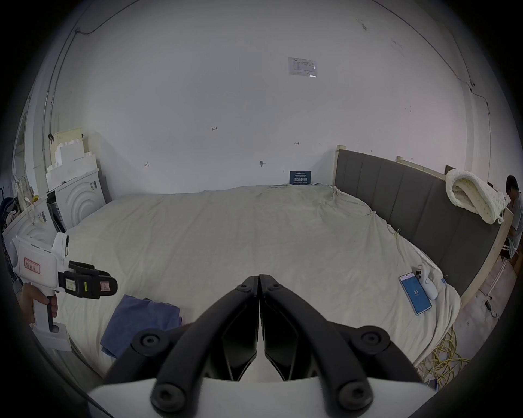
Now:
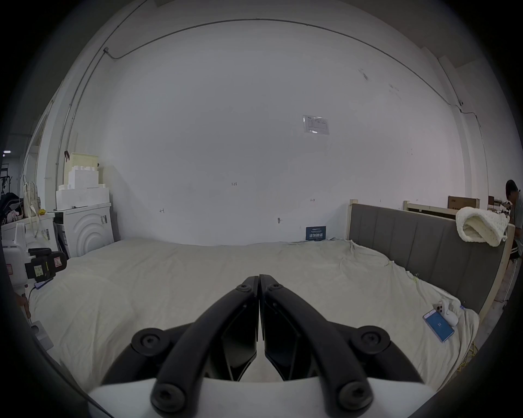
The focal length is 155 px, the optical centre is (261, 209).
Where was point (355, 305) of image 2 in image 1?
[325, 250]
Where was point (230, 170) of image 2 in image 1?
[209, 115]
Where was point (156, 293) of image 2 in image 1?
[138, 240]
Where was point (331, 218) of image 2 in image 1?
[317, 163]
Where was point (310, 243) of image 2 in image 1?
[293, 187]
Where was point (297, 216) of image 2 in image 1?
[280, 159]
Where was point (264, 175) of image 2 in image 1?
[245, 118]
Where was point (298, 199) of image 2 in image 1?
[281, 142]
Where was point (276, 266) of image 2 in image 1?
[253, 207]
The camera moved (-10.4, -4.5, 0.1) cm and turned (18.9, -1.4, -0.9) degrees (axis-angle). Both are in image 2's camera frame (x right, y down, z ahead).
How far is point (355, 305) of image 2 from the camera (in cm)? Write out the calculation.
In image 1: (325, 250)
Lens distortion: too large to triangulate
Depth by eye ≈ 41.4 cm
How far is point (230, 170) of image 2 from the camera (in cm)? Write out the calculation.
In image 1: (209, 115)
Lens distortion: too large to triangulate
Depth by eye ≈ 113.8 cm
